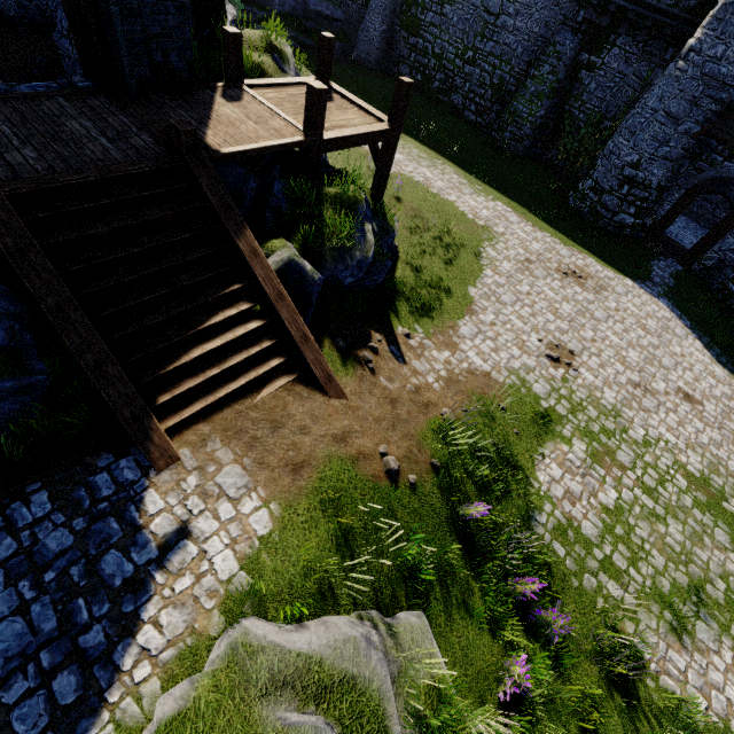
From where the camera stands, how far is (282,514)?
5496 mm

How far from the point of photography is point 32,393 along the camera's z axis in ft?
16.6

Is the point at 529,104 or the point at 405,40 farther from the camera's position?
the point at 405,40

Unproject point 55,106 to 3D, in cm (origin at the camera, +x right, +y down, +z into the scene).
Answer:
(-569, -477, 671)

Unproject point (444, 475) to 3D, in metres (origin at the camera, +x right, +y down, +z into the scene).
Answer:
(1.63, 2.28, 7.73)

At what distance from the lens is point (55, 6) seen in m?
11.2

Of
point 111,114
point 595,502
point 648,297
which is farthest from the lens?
point 648,297

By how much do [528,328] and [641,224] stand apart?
12.9m

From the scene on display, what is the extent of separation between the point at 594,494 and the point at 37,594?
1070cm

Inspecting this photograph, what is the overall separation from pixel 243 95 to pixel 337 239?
4.38 meters

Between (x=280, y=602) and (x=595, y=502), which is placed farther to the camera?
(x=595, y=502)

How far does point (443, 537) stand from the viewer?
7.14 metres

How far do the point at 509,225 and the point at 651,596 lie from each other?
47.5ft

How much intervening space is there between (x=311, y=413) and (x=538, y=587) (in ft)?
18.0

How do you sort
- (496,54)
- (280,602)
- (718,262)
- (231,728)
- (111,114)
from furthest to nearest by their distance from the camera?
(496,54) > (718,262) > (111,114) > (280,602) > (231,728)

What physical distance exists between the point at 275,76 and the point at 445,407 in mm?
10670

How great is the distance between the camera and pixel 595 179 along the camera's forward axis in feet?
63.5

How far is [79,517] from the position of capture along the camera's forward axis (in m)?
4.78

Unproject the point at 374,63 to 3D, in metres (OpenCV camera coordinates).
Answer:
(0.55, -22.52, 27.25)

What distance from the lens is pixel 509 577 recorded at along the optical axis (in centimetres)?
744

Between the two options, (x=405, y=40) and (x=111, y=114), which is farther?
(x=405, y=40)

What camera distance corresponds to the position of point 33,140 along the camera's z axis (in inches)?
235

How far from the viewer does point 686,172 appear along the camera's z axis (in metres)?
17.5
